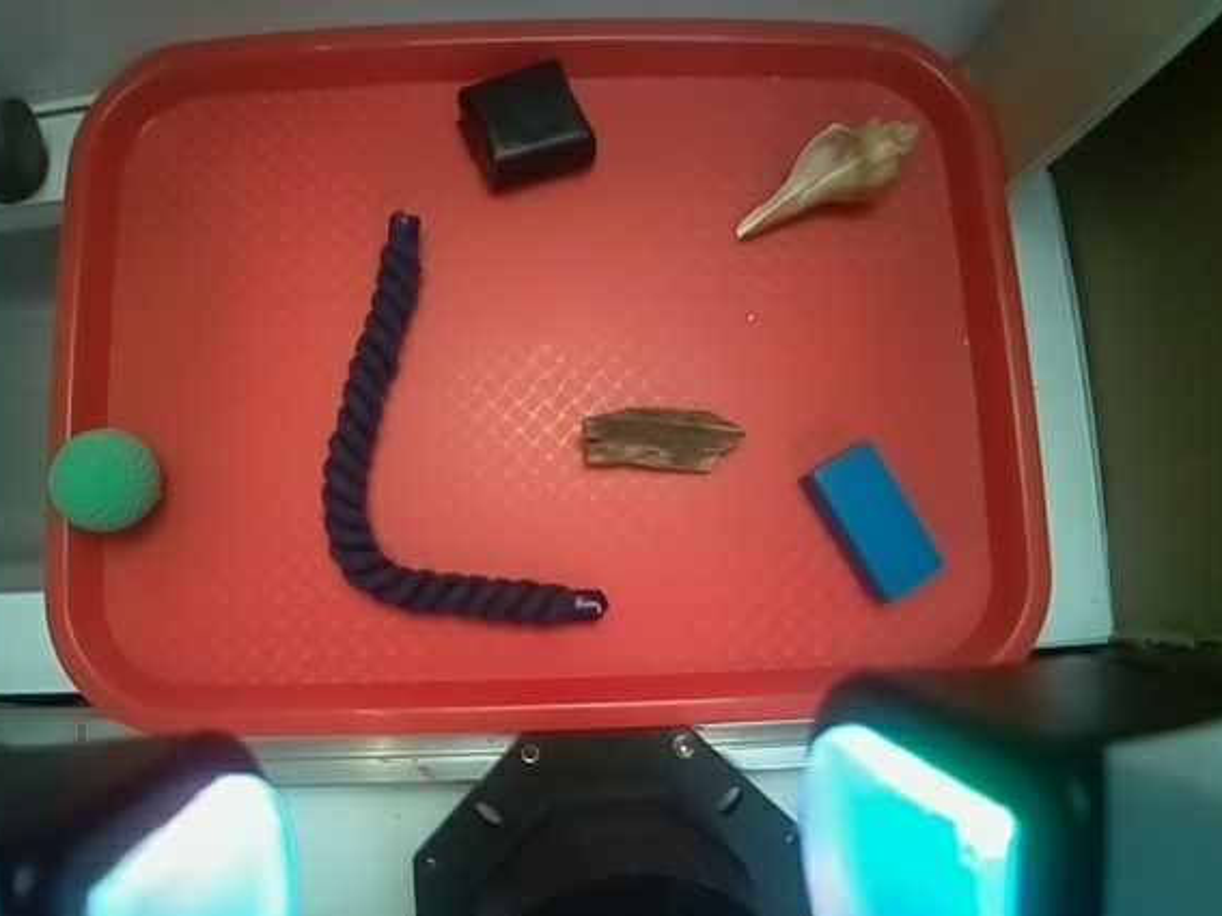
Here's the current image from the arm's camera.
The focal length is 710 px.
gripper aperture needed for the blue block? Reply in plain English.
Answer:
The true width of the blue block is 1.3 inches.
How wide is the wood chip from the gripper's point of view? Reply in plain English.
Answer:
The real-world width of the wood chip is close to 0.9 inches.
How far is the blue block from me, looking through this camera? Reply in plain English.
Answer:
The estimated depth of the blue block from the camera is 10.7 inches.
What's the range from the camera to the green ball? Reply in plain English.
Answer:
Seen from the camera, the green ball lies at a depth of 9.9 inches.
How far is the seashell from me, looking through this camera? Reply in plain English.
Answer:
The camera sees the seashell at a depth of 11.1 inches.
